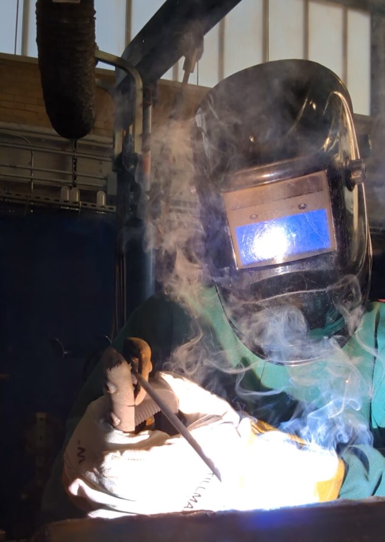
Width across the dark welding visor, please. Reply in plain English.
That'd be about 11.2 cm.
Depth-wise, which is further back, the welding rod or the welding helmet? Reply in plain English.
The welding helmet, it's more distant.
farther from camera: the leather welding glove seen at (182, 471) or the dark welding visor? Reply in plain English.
It would be the dark welding visor.
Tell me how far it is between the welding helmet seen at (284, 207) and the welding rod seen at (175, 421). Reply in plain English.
They're about 27.5 cm apart.
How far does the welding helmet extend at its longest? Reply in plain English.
Around 33.1 cm long.
